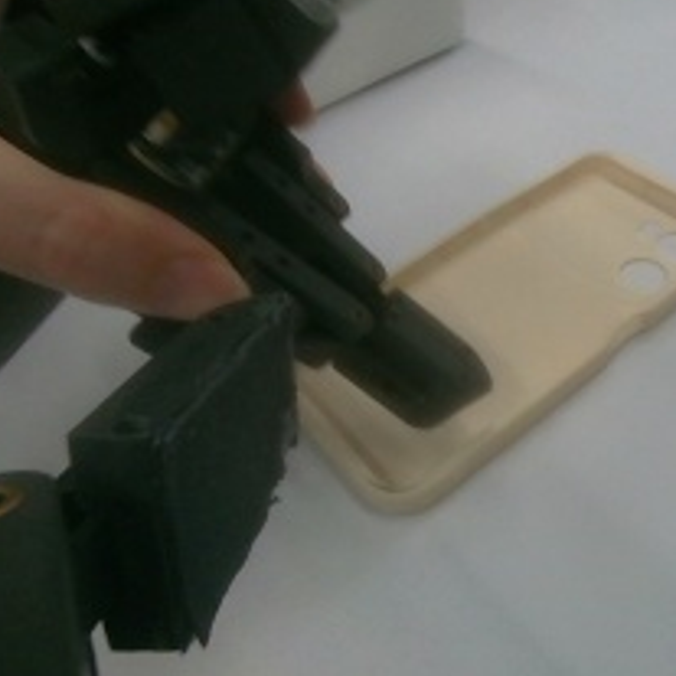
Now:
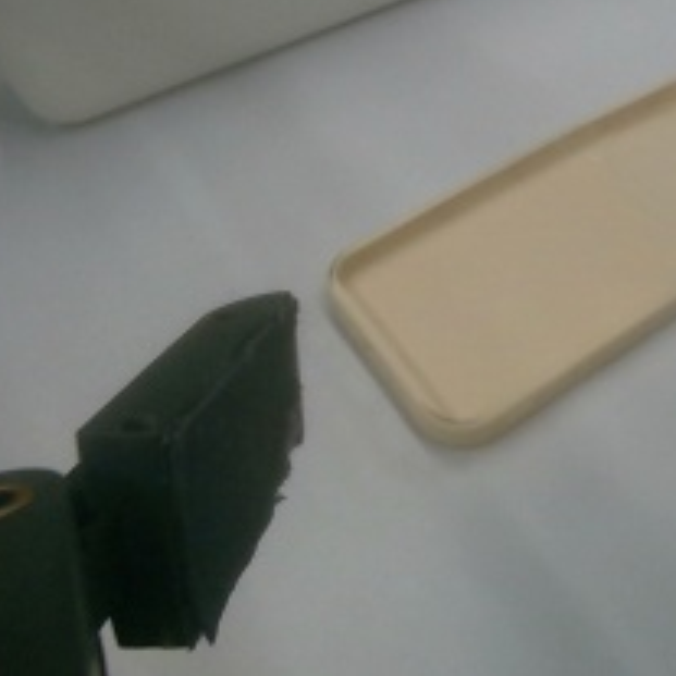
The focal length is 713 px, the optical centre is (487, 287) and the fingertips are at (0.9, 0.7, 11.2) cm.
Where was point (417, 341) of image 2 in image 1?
[358, 419]
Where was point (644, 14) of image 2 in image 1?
[557, 98]
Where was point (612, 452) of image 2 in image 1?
[548, 503]
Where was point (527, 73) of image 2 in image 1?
[452, 161]
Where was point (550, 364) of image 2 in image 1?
[484, 427]
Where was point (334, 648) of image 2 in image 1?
out of view
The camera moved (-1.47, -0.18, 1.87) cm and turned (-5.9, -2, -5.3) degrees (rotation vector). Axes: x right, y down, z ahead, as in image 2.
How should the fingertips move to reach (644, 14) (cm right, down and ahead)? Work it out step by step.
Match in image 1: (557, 98)
Lens distortion: small
Corrected for the turn = (557, 98) rotated by (5.9, 2, 5.3) degrees = (606, 25)
Disparity in x = 606 − 644 = -38 px
Pixels from centre = 606 − 487 = 119 px
Depth = (focal length × move right − pixels from centre × move ahead) ÷ disparity = (713 × (-1.47) − 119 × 1.87) ÷ (-38) = (-1048.11 − 222.53) ÷ (-38) = -1270.64 ÷ (-38) = 33.4 cm
Right of the camera = (x − centre x) × depth ÷ focal length = (644 − 487) × 33.4 ÷ 713 = 7.4 cm
Down from the camera = (y − centre y) × depth ÷ focal length = (14 − 287) × 33.4 ÷ 713 = -12.8 cm
Offset = (right, down, depth) − fingertips = (7.4, -12.8, 33.4) − (0.9, 0.7, 11.2) = (6.5, -13.5, 22.2) cm
If I closed now, would that point be between the fingertips? no
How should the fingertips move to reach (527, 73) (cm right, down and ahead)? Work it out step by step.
Match in image 1: (452, 161)
Lens distortion: small
Corrected for the turn = (452, 161) rotated by (5.9, 2, 5.3) degrees = (492, 82)
Disparity in x = 492 − 527 = -35 px
Pixels from centre = 492 − 487 = 5 px
Depth = (focal length × move right − pixels from centre × move ahead) ÷ disparity = (713 × (-1.47) − 5 × 1.87) ÷ (-35) = (-1048.11 − 9.35) ÷ (-35) = -1057.46 ÷ (-35) = 30.2 cm
Right of the camera = (x − centre x) × depth ÷ focal length = (527 − 487) × 30.2 ÷ 713 = 1.7 cm
Down from the camera = (y − centre y) × depth ÷ focal length = (73 − 287) × 30.2 ÷ 713 = -9.1 cm
Offset = (right, down, depth) − fingertips = (1.7, -9.1, 30.2) − (0.9, 0.7, 11.2) = (0.8, -9.8, 19.0) cm
If I closed now, would that point be between the fingertips? no
